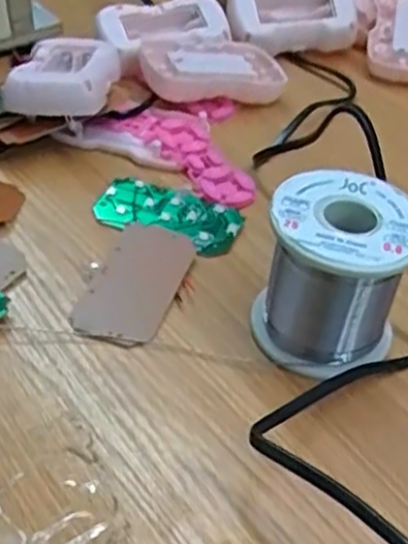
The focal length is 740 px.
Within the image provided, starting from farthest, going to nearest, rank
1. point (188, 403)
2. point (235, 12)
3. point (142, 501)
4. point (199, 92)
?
point (235, 12) → point (199, 92) → point (188, 403) → point (142, 501)

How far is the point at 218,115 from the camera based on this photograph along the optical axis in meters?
0.466

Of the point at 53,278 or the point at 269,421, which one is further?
the point at 53,278

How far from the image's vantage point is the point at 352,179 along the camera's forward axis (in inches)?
12.37

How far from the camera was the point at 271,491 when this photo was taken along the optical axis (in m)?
0.269

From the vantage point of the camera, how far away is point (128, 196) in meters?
0.392

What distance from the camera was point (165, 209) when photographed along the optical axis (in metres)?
0.387

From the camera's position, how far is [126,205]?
38.7 centimetres

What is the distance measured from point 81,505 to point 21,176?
209 mm

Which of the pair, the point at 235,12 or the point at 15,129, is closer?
the point at 15,129

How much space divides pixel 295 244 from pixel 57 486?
12.6cm

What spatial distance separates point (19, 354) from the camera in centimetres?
31.1

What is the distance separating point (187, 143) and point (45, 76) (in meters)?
0.085

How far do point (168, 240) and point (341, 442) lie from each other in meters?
0.134

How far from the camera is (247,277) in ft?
1.202

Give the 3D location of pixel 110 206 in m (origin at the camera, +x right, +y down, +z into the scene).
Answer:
(-0.048, -0.033, 0.387)

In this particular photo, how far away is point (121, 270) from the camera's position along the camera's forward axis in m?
0.348

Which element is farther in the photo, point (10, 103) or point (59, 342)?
point (10, 103)

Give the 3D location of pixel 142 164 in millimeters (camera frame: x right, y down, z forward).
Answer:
(-34, -60, 426)

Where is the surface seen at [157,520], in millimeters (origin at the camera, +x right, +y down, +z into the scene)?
(-17, 88, 255)

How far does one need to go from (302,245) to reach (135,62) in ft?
0.826

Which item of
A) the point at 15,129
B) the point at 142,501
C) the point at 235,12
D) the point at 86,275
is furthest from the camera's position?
the point at 235,12

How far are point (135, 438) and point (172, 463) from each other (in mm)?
19
